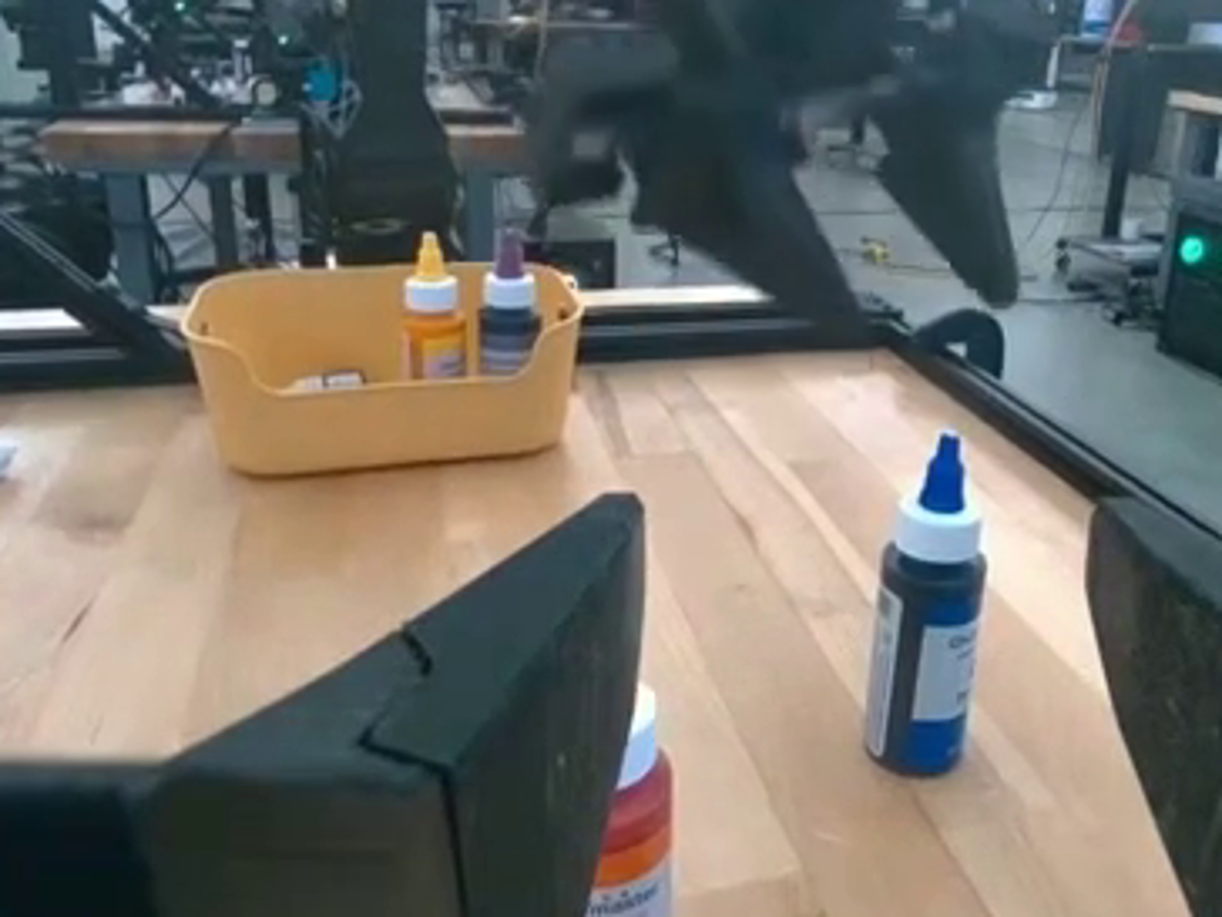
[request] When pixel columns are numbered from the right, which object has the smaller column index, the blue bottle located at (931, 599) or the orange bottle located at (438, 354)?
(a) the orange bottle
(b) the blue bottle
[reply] b
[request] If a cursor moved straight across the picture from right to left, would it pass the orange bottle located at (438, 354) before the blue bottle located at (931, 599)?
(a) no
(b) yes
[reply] a
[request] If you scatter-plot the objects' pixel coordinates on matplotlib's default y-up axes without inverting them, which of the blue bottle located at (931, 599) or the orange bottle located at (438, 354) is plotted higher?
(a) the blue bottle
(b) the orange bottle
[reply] a
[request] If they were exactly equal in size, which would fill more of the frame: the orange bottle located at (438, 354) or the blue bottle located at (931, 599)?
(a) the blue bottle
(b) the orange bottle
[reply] a
